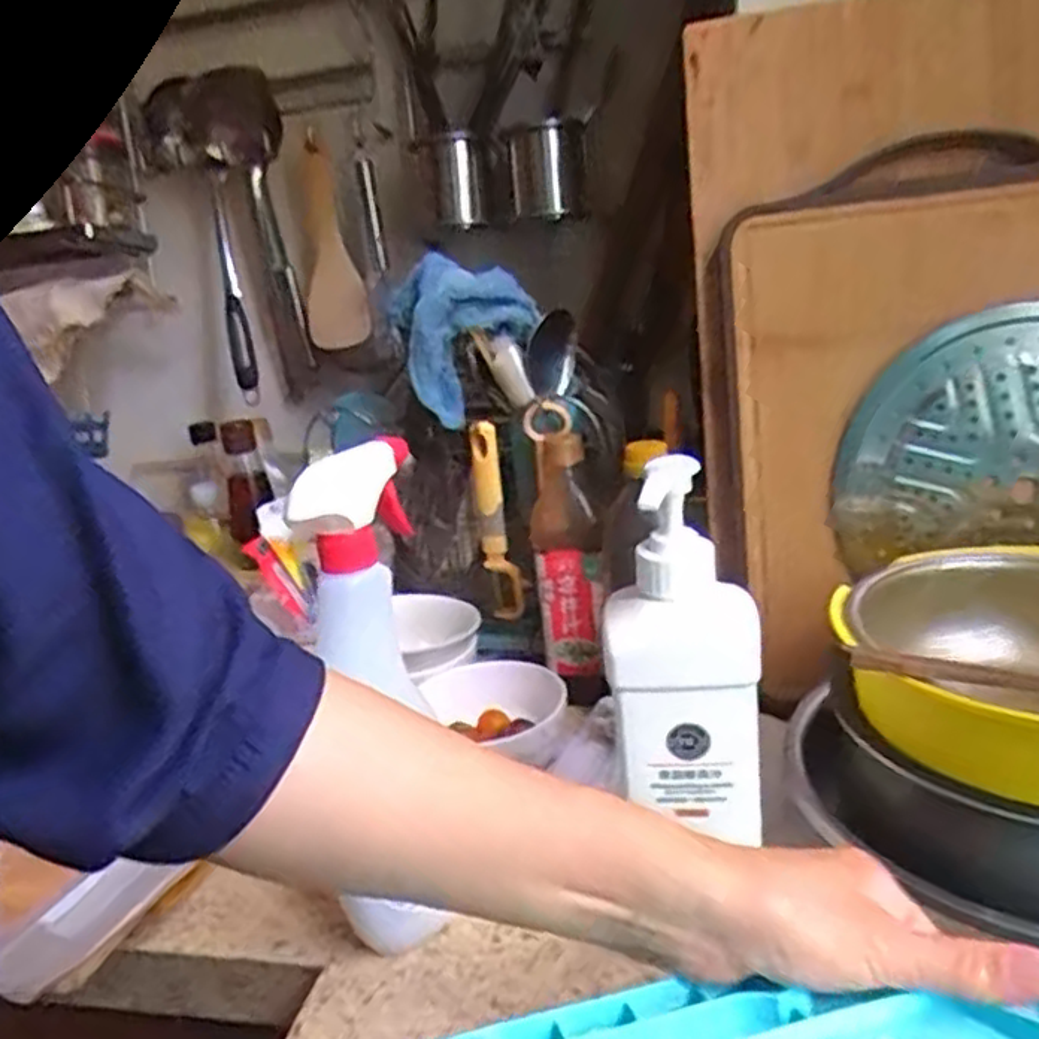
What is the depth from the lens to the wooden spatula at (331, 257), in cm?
96.3
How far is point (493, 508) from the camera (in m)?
0.824
